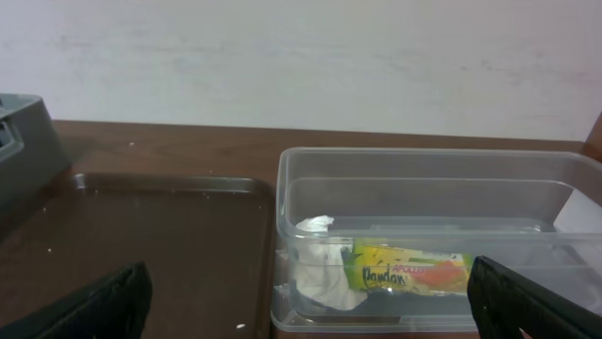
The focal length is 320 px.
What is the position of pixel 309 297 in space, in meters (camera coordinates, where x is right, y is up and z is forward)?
(0.007, -0.105, 0.264)

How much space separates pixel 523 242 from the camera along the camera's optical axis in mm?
232

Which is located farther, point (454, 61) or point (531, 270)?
point (454, 61)

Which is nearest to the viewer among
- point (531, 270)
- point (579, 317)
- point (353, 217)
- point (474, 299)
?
point (579, 317)

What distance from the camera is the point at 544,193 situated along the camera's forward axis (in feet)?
1.16

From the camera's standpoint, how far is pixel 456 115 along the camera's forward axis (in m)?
0.61

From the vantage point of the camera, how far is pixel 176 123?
0.63m

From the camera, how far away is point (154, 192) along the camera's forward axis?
0.42 metres

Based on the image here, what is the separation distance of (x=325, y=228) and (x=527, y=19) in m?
0.51

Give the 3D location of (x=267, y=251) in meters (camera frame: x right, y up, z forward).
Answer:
(-0.034, -0.085, 0.334)

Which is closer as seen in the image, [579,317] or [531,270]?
[579,317]

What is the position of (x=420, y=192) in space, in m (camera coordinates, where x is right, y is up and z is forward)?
(0.131, -0.026, 0.355)

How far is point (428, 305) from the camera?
0.914 ft

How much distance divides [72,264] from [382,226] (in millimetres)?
324

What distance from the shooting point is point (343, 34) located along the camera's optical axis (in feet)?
1.78

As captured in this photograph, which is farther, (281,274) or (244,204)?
(244,204)

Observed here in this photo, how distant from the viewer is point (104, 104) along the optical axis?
607 mm

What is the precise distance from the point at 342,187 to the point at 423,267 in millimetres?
110

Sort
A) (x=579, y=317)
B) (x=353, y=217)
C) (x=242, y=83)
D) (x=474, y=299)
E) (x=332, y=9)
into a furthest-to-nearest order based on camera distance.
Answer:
(x=242, y=83) → (x=332, y=9) → (x=353, y=217) → (x=474, y=299) → (x=579, y=317)

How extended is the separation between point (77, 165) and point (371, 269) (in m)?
0.45

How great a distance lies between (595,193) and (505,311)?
0.34 metres

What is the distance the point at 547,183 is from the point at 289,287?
11.82 inches

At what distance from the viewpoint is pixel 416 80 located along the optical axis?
0.58 meters
